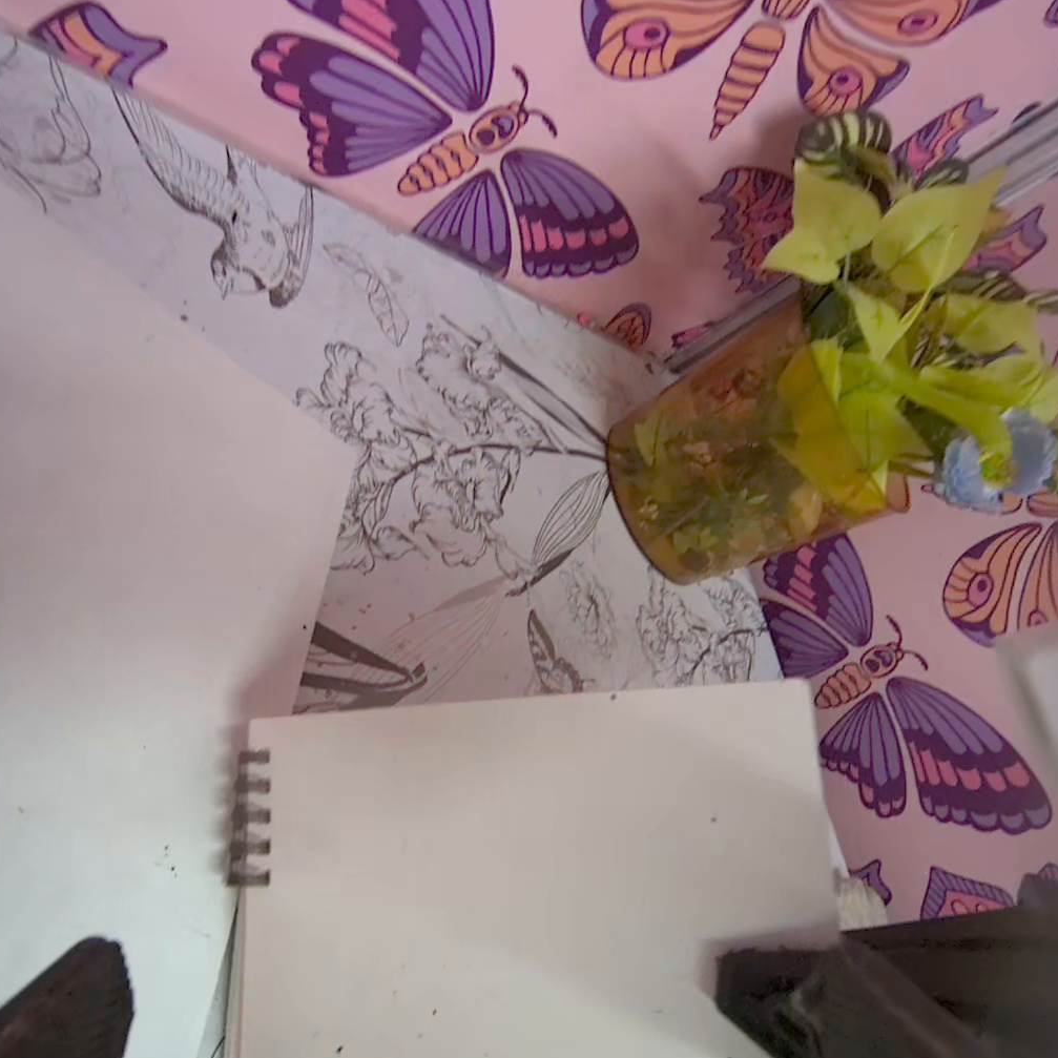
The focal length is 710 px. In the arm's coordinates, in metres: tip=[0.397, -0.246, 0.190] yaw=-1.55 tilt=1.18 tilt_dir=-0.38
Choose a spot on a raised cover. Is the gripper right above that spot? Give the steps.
Raised cover: at (537, 947)
Spot straight below the gripper: (67, 1012)
Error right in the image ≈ 0.099 m
Error up in the image ≈ 0.016 m
Image right, in the arm's axes = (cos(yaw), sin(yaw)) = (cos(-1.55), sin(-1.55)) = (0.021, -1.000)
Image up, in the arm's axes = (-sin(yaw), cos(yaw)) = (1.000, 0.021)
Move = error right × image right + error up × image up = 0.099 × (0.021, -1.000) + 0.016 × (1.000, 0.021) = (0.018, -0.099) m
Goal = tip + move = (0.397, -0.246) + (0.018, -0.099) = (0.415, -0.345) m
Distance to move = √(0.018² + (-0.099)²) = 0.101 m
Lined up (within 0.02 m)? 0.101 ≥ 0.02, so no
